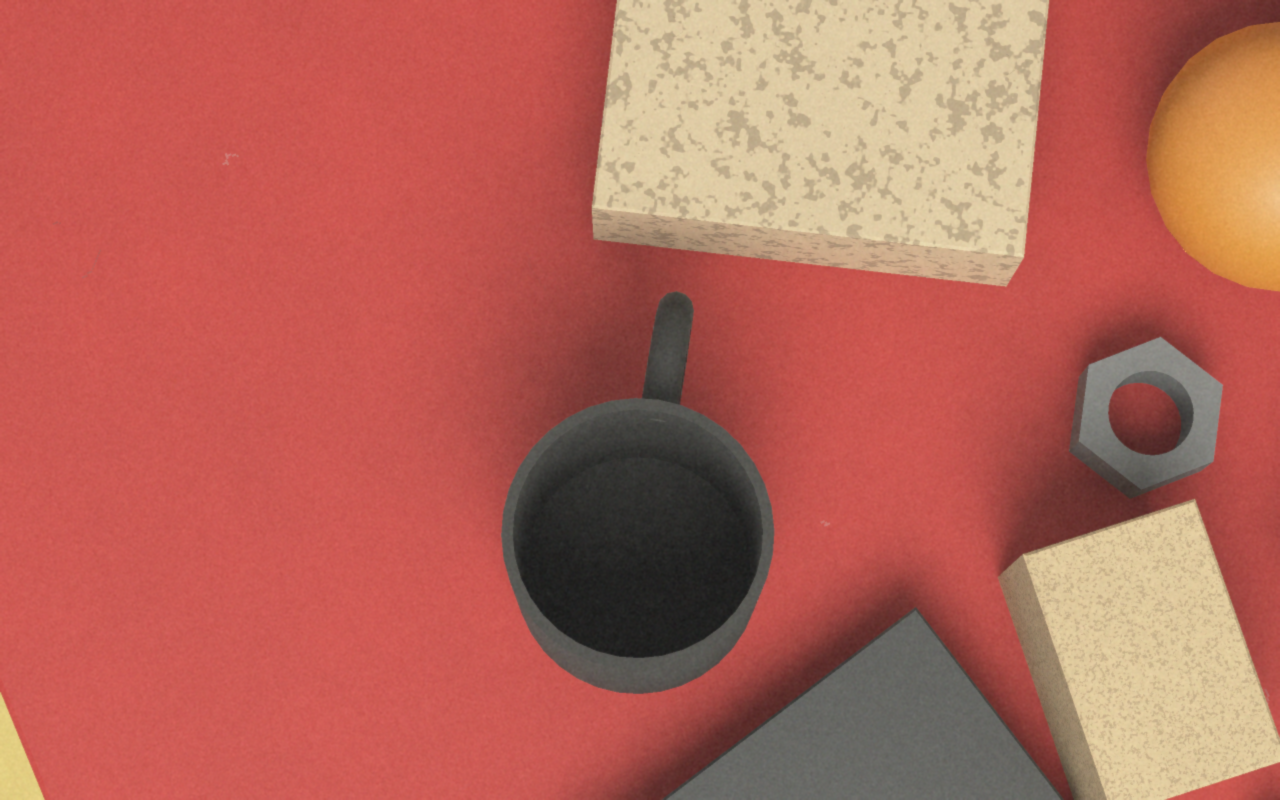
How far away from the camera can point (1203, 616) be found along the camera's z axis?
0.83m

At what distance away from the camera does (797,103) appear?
2.847 feet

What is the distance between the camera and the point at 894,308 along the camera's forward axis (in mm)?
902

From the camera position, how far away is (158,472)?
89.3cm

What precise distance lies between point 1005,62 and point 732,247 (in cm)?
9.5

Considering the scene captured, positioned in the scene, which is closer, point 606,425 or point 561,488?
point 606,425

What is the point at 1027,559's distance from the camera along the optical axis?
2.723 ft

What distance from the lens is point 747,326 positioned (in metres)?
0.90

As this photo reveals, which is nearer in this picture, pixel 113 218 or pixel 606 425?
pixel 606 425

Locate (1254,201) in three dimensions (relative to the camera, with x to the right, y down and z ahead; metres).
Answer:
(0.168, -0.054, 0.842)

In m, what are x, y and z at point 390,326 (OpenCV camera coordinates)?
(-0.073, -0.021, 0.900)

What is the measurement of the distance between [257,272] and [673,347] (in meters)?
0.15

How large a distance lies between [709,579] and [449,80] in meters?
0.17

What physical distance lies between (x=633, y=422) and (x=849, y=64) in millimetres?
125

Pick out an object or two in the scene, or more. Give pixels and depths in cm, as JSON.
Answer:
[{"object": "mug", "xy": [639, 532], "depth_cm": 88.7}]

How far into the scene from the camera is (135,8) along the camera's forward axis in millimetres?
916

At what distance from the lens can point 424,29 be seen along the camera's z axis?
915mm
